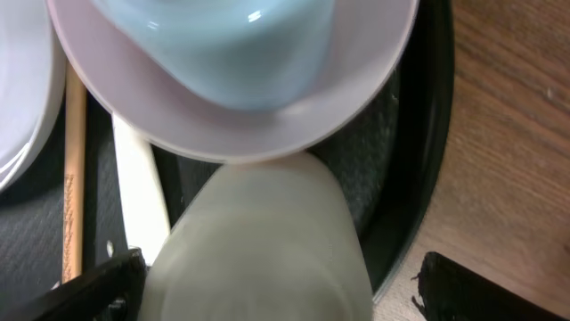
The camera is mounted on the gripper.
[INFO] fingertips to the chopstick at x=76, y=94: 12.8 cm.
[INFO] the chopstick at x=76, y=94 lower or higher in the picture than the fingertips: Higher.
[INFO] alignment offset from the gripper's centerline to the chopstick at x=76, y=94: Left: 10.0 cm / up: 4.2 cm.
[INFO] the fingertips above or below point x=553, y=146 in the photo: Below.
